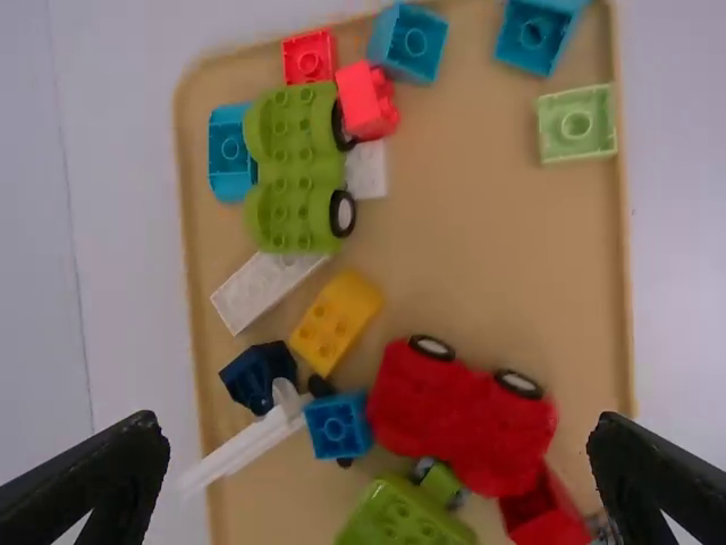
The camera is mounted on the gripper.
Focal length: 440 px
Input: If someone behind the camera can't find the red wheeled block located at (x=459, y=414), should I say check to the left or right of the green wheeled block located at (x=293, y=170)?
Output: right
Input: With pixel x growing to the right, is the x of the red wheeled block located at (x=459, y=414) minus the x of the white block located at (x=267, y=290) negative or positive?
Output: positive
